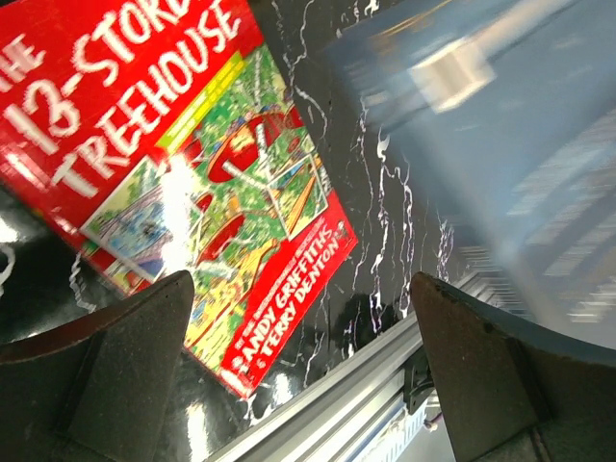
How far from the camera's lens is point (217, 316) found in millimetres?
190

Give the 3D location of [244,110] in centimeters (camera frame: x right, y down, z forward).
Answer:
(-3.2, -6.1, 18.5)

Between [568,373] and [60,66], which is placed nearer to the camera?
[568,373]

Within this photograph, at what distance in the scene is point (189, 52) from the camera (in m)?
0.158

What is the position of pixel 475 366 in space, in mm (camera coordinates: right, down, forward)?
(42, 34, 95)

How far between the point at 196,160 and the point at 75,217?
0.055m

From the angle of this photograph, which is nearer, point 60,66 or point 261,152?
point 60,66

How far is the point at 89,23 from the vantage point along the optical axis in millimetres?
129

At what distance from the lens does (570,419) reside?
6.2 cm

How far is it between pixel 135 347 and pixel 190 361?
110 mm

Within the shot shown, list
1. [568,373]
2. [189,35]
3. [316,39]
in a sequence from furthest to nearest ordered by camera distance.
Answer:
1. [316,39]
2. [189,35]
3. [568,373]

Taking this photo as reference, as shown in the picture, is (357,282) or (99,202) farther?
(357,282)

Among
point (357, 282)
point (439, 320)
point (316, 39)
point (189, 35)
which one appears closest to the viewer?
point (439, 320)

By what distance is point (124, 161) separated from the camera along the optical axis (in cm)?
14.5

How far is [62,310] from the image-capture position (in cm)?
14.9

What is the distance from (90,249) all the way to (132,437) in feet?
0.241

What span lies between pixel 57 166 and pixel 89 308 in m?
0.062

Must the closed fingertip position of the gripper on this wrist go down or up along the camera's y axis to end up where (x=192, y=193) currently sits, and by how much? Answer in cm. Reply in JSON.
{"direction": "up", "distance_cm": 3.8}

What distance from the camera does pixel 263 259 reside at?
0.682ft

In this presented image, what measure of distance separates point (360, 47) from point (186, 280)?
230 millimetres

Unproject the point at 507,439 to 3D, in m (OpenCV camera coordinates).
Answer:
(0.043, 0.044, 0.081)

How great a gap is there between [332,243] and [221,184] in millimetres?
97

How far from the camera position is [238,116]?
182 millimetres

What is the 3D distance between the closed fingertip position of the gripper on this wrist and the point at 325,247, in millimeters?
100

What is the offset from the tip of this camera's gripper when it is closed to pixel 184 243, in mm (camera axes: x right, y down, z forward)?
(-55, -15, 20)

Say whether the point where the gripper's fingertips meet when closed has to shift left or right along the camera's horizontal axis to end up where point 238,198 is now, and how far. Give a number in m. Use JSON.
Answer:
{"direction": "left", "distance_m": 0.034}

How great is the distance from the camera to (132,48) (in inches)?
5.54
